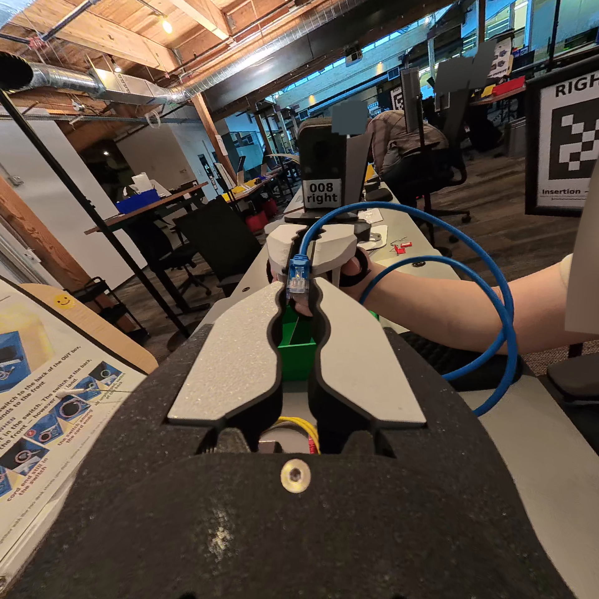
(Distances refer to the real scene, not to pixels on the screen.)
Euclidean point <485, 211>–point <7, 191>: 4.20 meters
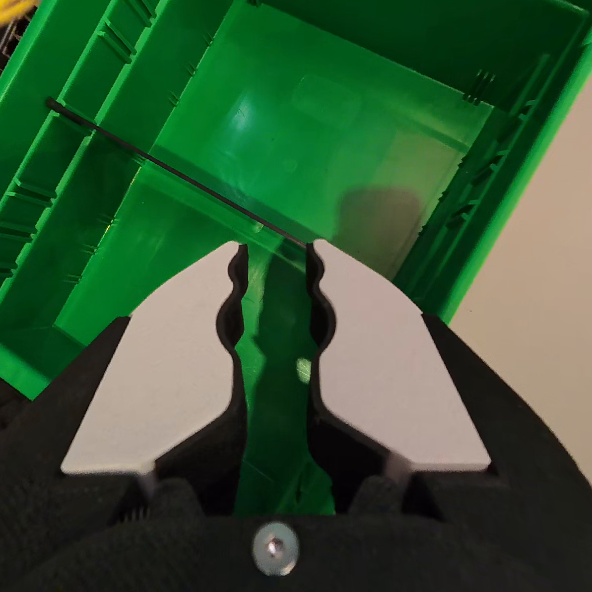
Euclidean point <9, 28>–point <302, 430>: 0.33 meters
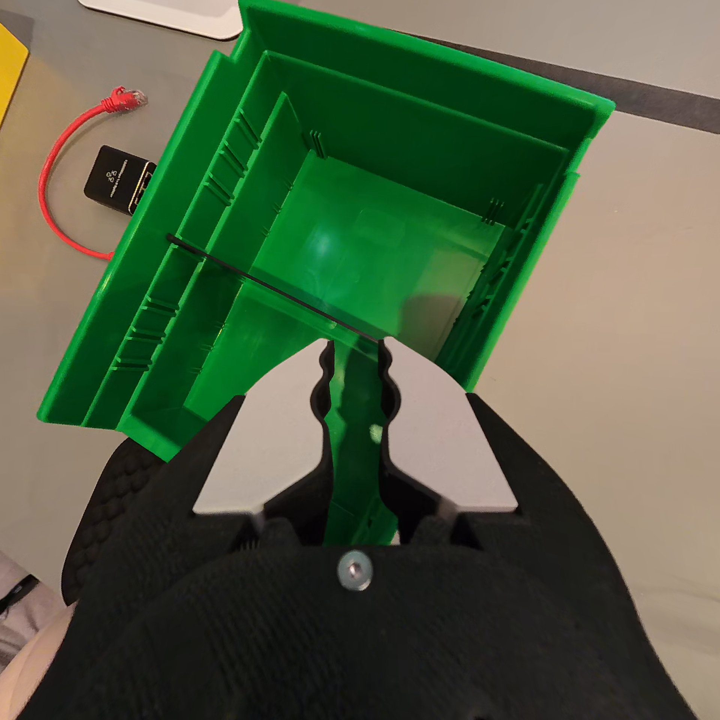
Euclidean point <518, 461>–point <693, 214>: 0.28 meters
